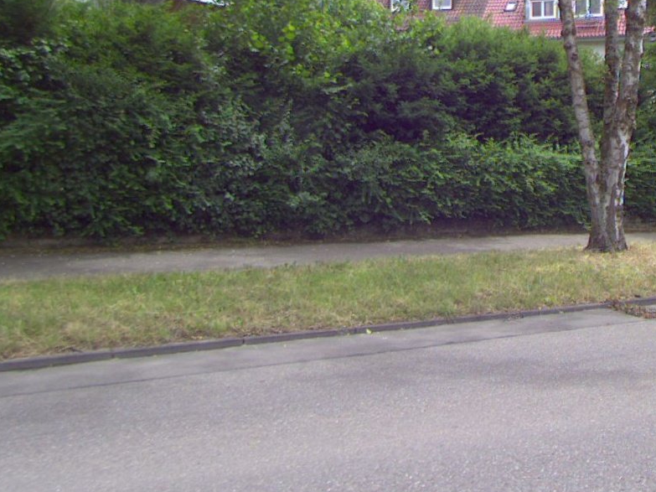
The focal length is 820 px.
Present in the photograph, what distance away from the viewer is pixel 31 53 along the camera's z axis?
1099cm

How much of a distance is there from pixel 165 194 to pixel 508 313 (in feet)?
17.4

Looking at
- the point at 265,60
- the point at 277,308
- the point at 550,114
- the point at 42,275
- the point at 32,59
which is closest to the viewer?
the point at 277,308

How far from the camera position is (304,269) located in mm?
9426

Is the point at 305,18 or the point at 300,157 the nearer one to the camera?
the point at 300,157

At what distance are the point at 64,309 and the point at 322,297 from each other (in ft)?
7.40

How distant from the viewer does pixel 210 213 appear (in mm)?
11887

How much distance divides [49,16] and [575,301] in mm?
8070

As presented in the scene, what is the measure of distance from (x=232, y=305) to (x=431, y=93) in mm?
6943

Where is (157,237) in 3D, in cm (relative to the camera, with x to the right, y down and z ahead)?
(-226, -13, 1179)

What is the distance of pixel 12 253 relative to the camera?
35.9 feet

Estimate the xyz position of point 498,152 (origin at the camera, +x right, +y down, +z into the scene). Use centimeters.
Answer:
(285, -150, 1356)

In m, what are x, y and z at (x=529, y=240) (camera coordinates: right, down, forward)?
(3.14, -0.06, 12.58)

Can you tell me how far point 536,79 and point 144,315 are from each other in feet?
30.1

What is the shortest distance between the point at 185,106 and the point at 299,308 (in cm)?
466

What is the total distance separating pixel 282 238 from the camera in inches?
486

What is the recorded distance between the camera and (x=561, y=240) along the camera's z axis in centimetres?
1146

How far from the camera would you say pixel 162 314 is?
7.53m

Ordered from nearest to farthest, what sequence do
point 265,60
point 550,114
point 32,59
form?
point 32,59, point 265,60, point 550,114

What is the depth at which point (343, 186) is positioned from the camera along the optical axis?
12.9 meters

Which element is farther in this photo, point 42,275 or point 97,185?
point 97,185

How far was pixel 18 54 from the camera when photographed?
1089 cm

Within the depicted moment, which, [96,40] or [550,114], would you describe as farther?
[550,114]
